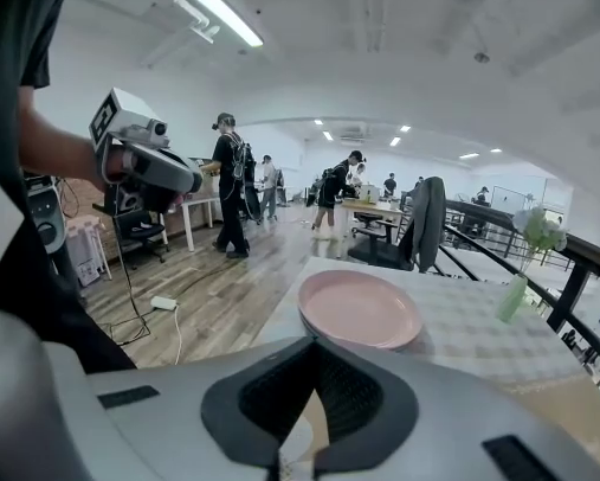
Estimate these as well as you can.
range offset the spot at <212, 258> behind the spot at <372, 308>	1.98 meters
sensor-to-spot at <244, 327> distance	1.25 meters
the spot at <348, 294> observed depth	0.41 meters
the spot at <348, 294> to the spot at <427, 314> straight line	0.20 meters
